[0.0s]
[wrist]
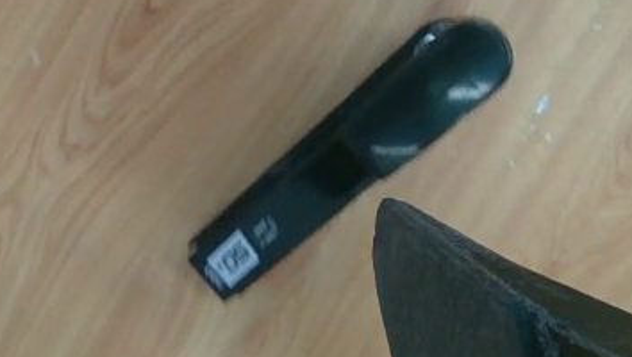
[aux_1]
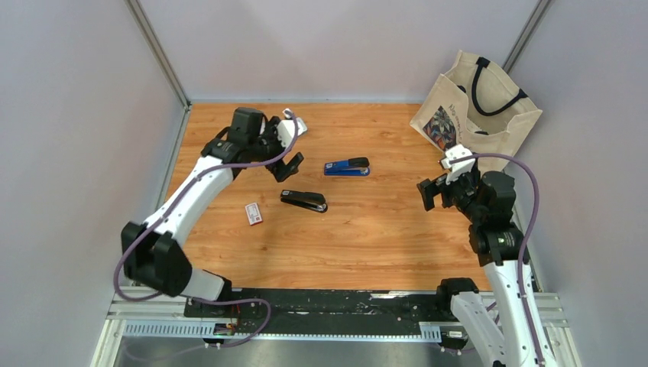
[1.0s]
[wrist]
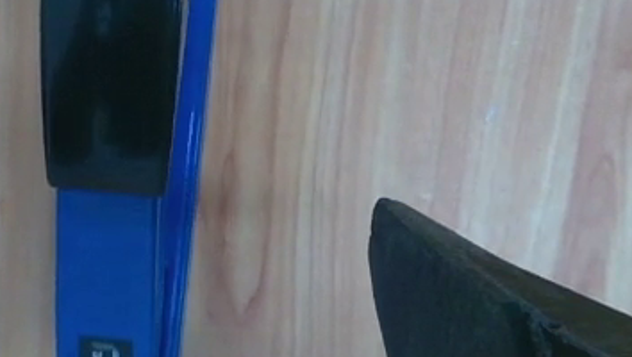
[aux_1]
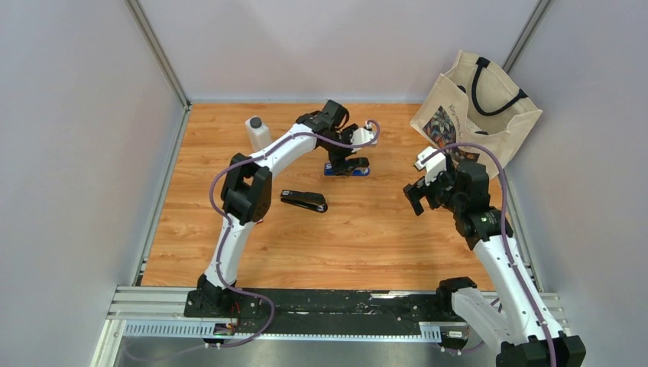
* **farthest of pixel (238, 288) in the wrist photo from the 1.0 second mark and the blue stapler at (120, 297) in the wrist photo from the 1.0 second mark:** pixel (238, 288) in the wrist photo from the 1.0 second mark
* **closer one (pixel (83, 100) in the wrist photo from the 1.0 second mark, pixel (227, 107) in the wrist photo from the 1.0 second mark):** pixel (83, 100) in the wrist photo from the 1.0 second mark
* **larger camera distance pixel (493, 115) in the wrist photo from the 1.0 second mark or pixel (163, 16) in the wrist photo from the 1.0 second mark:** pixel (493, 115) in the wrist photo from the 1.0 second mark
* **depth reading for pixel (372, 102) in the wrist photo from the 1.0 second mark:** 0.214 metres
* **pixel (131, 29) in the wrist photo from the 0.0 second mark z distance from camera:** 0.334 metres
